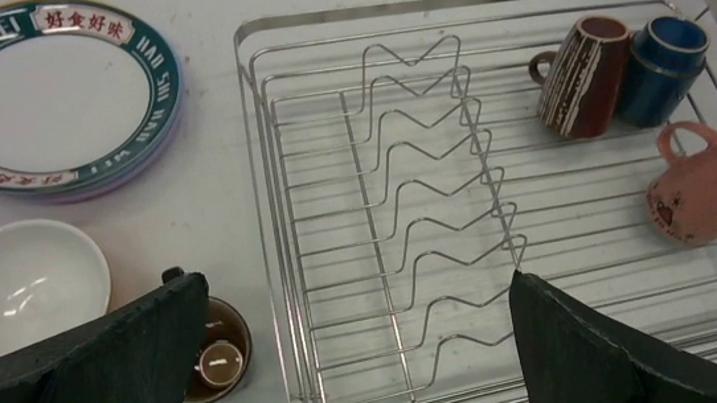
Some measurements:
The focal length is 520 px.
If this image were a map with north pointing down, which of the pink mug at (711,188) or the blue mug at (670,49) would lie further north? the pink mug
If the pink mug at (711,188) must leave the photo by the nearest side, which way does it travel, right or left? right
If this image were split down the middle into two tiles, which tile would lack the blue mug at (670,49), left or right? left
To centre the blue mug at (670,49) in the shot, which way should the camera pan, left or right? right
